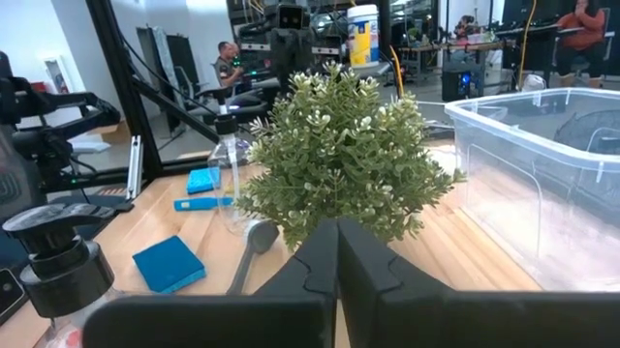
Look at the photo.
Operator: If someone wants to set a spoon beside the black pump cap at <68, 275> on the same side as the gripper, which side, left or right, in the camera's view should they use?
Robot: Right
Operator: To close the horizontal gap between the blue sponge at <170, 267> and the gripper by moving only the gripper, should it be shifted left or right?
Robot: Left
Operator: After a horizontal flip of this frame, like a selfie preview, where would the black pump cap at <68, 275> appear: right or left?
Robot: Right
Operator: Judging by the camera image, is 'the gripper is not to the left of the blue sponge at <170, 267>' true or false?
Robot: True
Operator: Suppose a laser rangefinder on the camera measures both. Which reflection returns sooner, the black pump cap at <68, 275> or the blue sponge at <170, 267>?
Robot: The black pump cap
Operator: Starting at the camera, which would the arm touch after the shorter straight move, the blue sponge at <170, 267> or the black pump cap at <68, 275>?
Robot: The black pump cap
